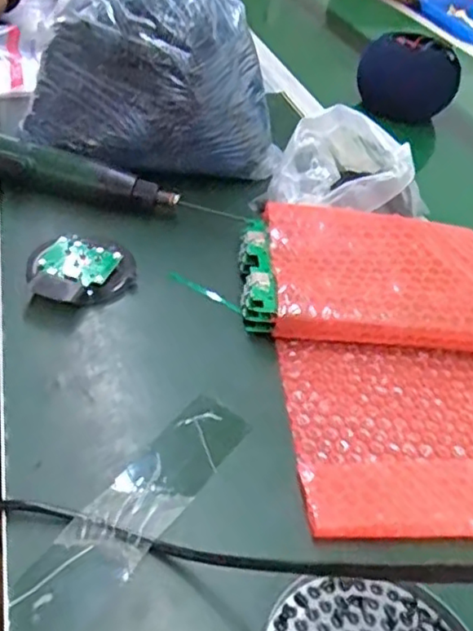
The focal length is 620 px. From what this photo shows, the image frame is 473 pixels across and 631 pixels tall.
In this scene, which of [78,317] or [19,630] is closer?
[19,630]

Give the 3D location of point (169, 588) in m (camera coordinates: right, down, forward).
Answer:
(-0.037, 0.147, 0.348)

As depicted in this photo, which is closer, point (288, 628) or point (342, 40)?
point (288, 628)

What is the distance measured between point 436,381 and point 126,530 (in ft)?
0.861

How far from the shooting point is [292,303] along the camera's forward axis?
1.566ft

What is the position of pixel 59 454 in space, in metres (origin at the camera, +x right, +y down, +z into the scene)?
(-0.114, 0.089, 0.402)

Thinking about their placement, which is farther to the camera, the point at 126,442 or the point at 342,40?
the point at 342,40

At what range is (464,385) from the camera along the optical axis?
19.64 inches

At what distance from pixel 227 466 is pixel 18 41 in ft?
2.206

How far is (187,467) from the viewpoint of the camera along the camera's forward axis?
405 millimetres

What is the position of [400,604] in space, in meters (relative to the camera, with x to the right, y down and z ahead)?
(0.086, 0.152, 0.351)

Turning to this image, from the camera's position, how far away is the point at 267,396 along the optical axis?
456 mm

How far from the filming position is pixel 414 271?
1.736 ft

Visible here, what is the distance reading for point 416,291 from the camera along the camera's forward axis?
51.5cm

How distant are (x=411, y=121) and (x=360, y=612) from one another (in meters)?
0.735

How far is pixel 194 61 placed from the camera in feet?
1.849

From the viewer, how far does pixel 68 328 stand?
48.4 centimetres

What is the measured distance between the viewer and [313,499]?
39.1 centimetres

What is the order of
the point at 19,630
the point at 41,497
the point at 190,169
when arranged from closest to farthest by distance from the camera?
the point at 19,630 < the point at 41,497 < the point at 190,169

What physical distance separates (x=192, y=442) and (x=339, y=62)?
139.2cm

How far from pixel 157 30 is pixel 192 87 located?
6.0cm

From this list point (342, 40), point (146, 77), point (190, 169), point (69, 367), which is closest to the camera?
point (69, 367)

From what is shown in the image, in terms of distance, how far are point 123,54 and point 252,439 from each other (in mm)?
383
